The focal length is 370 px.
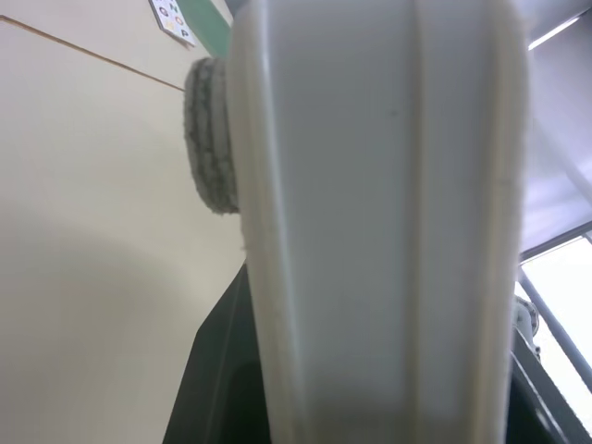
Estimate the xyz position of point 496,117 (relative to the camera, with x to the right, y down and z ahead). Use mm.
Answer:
(27, -14, 49)

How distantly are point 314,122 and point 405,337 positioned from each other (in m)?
0.036

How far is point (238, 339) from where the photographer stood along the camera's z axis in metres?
0.062

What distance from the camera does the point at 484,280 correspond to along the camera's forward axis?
5.5 cm

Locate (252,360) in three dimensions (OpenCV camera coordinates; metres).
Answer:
(-0.007, 0.023, 0.061)

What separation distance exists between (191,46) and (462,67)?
0.398 metres

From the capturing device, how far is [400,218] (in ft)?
0.172

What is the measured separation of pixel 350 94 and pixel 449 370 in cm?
4.6

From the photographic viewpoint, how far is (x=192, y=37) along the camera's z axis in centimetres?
39.4

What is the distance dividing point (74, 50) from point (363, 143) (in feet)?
0.840

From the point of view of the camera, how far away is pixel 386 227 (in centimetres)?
5.3

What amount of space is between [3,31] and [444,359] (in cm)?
25.7

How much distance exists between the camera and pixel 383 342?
2.26 inches

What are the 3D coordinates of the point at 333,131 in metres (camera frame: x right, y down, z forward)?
(0.005, -0.012, 0.050)

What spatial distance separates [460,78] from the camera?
4.8 cm

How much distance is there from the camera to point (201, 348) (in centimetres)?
6.4

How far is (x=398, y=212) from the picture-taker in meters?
0.052
